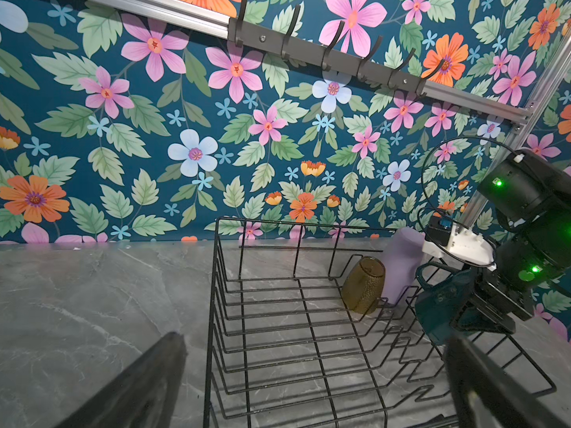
If the dish rack located at [311, 364] were picked up and set down at the lilac tumbler located at [402, 255], which way would it have moved across the image: left or right?
(a) left
(b) right
Answer: b
Image-space vertical direction needed to move the dish rack located at [311, 364] onto the lilac tumbler located at [402, 255]: up or down?
(a) down
(b) up
Answer: b
